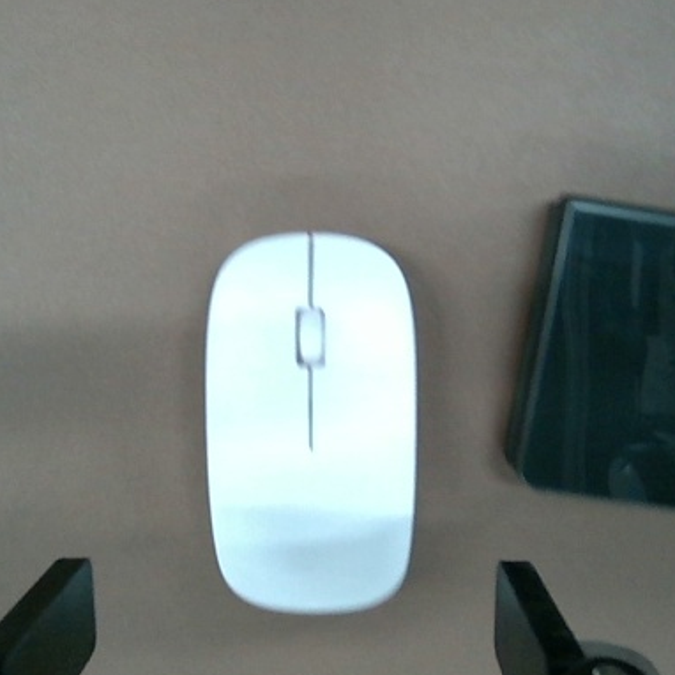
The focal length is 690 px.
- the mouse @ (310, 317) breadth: 5.6 centimeters
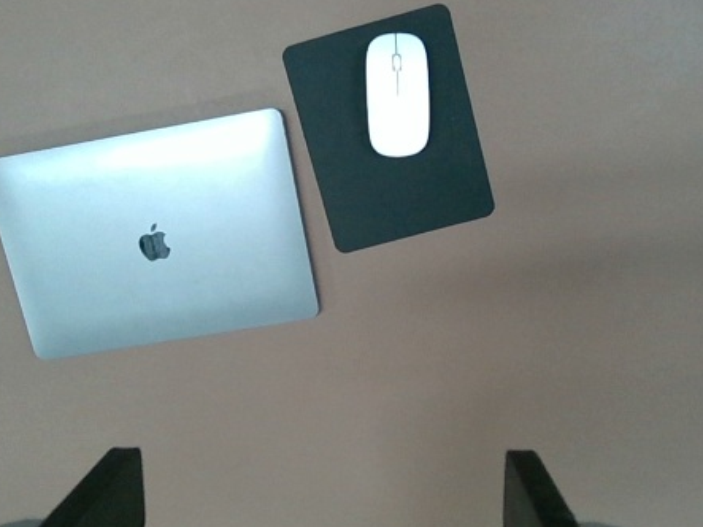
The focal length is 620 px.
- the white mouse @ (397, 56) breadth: 5.8 centimeters
